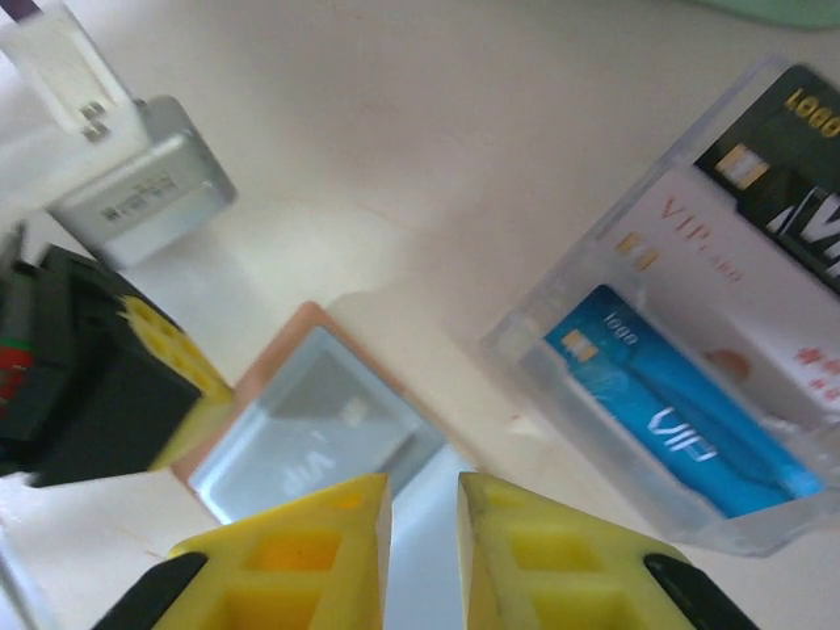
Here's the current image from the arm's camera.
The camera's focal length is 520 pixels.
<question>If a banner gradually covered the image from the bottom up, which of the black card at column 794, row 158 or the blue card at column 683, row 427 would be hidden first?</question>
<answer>the blue card</answer>
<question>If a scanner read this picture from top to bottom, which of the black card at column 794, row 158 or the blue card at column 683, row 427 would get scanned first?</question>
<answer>the black card</answer>
